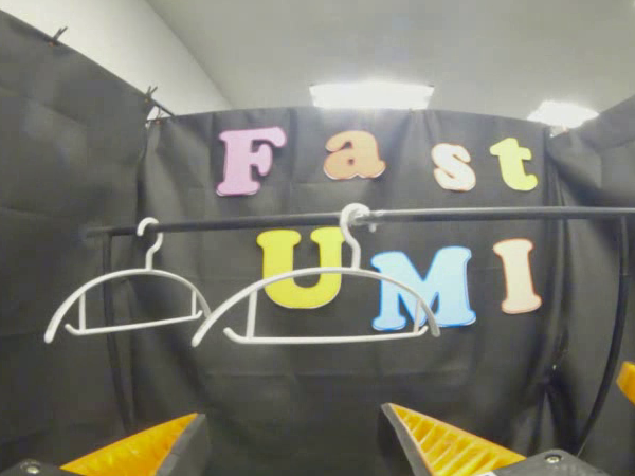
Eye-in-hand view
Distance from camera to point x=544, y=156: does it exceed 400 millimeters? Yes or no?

yes

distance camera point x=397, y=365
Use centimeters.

64.7 centimeters

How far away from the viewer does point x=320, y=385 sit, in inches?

25.3 inches

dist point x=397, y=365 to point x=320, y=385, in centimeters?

16.8 centimeters

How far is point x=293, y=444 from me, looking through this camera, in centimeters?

62.8 centimeters

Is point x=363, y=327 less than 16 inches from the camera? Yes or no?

no

